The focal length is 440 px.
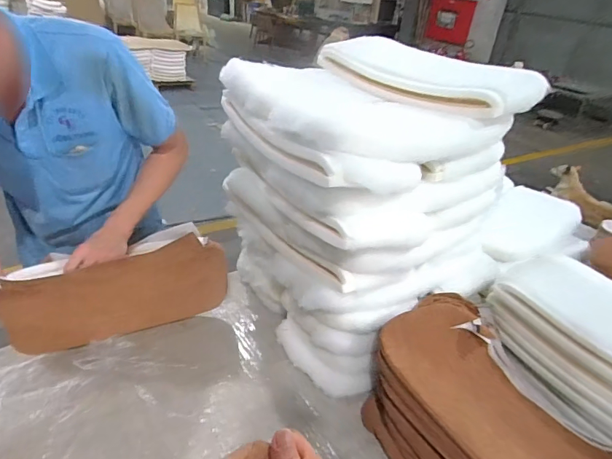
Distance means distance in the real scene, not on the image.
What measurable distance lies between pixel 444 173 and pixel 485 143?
0.10 metres

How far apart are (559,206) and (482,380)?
70.9cm

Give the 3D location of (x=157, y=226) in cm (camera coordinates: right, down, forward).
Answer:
(-37.3, -0.8, 107.7)

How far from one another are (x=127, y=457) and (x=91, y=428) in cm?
9.1

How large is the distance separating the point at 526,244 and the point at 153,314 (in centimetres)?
110.0

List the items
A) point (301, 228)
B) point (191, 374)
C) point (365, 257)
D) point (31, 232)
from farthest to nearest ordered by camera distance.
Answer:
point (31, 232) > point (191, 374) > point (301, 228) > point (365, 257)

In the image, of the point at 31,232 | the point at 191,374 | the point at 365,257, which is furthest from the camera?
the point at 31,232

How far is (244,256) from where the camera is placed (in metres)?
1.12

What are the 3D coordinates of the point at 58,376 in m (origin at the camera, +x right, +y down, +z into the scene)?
(-0.493, 0.292, 0.852)

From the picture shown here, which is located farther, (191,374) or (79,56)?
(191,374)

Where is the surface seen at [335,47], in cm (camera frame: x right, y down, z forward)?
(6.8, -42.6, 102.2)

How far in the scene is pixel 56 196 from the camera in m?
0.90

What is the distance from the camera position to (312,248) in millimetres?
800

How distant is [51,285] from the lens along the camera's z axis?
0.83 meters

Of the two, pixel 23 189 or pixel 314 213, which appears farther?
pixel 23 189

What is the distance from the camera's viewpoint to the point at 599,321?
1.05m

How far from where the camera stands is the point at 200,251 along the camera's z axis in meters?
0.94

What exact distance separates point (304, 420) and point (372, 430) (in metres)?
0.13

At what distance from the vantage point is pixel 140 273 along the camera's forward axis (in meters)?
0.90

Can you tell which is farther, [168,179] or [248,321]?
[248,321]

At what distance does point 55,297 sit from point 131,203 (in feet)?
0.78

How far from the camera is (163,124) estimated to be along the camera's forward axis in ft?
2.96

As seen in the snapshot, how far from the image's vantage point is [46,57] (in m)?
0.75
